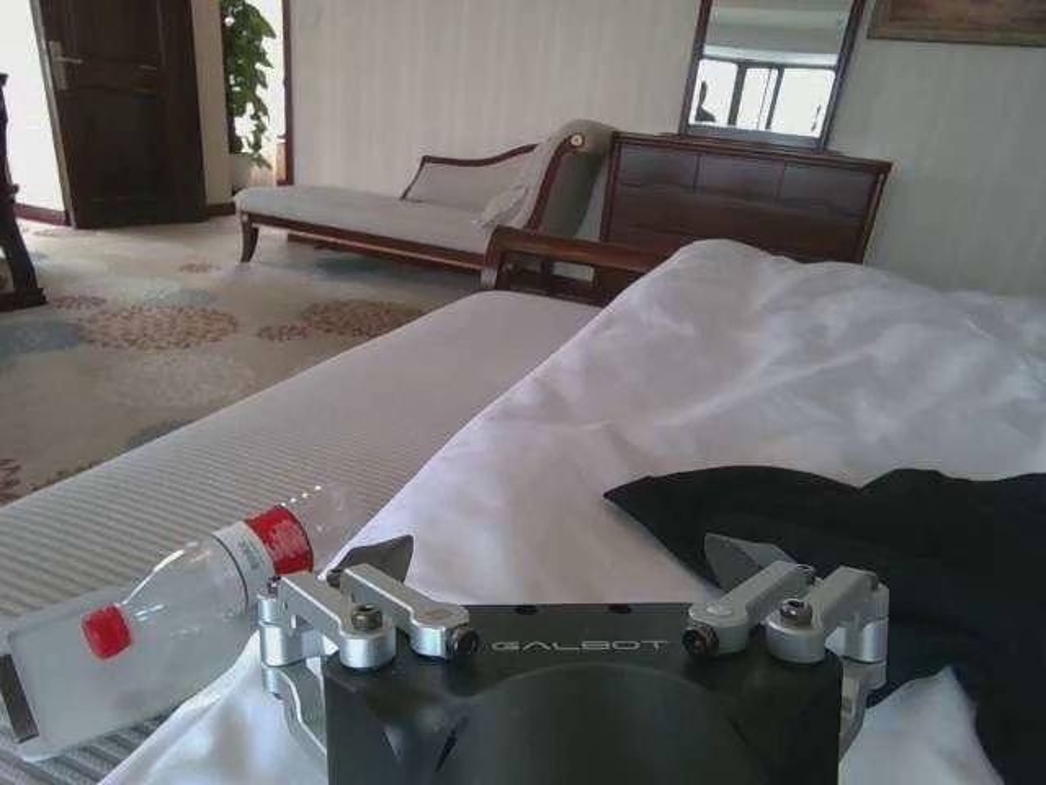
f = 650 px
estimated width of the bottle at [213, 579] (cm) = 6
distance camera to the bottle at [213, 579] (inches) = 18
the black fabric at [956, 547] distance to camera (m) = 0.33
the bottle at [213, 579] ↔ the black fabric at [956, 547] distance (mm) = 471
